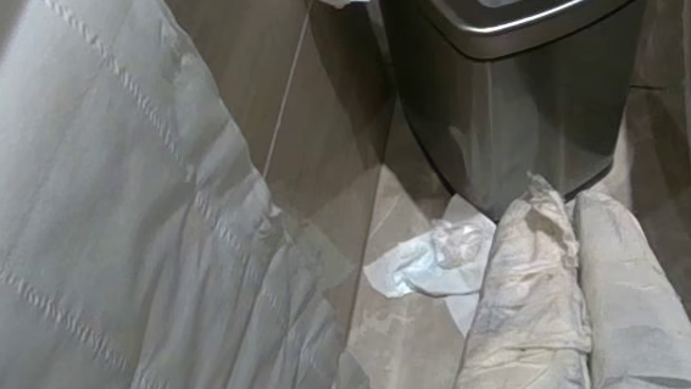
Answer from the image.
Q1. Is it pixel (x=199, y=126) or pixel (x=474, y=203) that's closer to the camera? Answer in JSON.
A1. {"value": "pixel (x=199, y=126)"}

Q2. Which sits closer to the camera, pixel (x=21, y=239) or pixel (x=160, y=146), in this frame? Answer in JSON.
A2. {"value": "pixel (x=21, y=239)"}

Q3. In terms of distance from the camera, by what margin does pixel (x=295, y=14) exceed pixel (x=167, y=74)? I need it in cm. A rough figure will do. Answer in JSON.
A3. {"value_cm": 35}

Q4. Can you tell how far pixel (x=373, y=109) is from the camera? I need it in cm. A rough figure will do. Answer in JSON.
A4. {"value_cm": 77}

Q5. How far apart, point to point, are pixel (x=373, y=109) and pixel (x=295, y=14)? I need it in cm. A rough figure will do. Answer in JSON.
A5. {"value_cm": 23}

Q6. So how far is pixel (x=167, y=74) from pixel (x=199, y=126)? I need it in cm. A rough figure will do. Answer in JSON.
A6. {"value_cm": 2}

